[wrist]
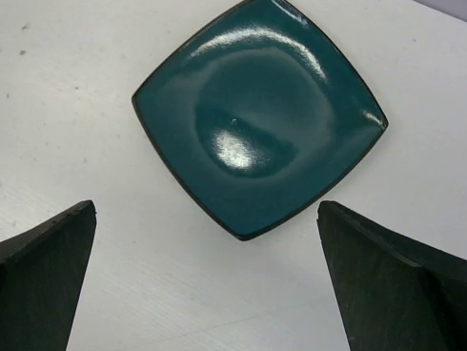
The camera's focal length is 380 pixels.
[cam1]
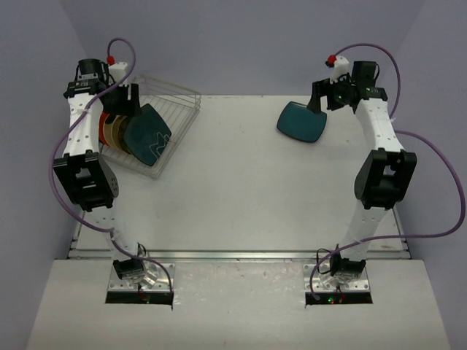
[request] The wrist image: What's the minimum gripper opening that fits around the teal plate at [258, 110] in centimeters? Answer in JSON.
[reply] {"answer_cm": 18.7}
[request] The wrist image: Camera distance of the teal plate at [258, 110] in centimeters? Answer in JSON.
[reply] {"answer_cm": 33.8}
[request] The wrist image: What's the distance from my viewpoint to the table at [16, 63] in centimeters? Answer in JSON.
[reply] {"answer_cm": 38.2}
